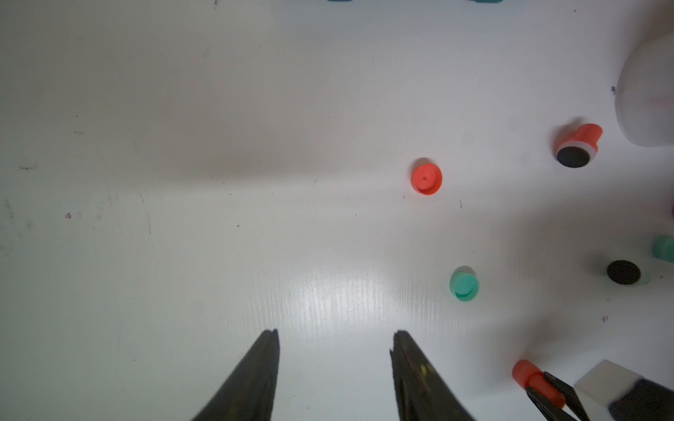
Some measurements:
In the real world, how wide is the small red cap seen at <427, 176> in inches? Answer: Approximately 1.1 inches
